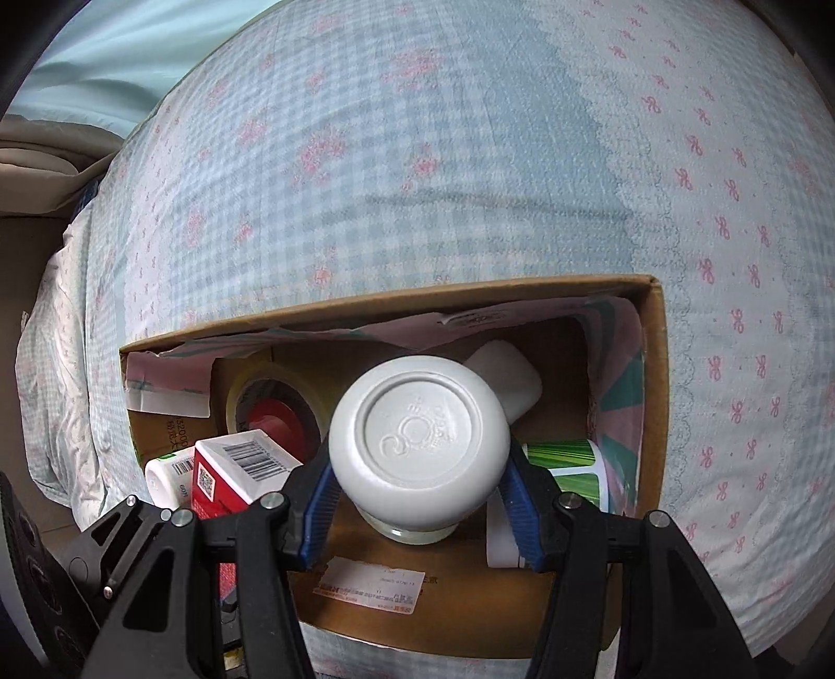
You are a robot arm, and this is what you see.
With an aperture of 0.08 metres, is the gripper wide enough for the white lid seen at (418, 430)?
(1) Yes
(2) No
1
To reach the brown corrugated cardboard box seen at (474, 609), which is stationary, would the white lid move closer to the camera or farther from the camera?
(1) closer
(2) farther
2
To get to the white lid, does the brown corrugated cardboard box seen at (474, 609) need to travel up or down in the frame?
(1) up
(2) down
1
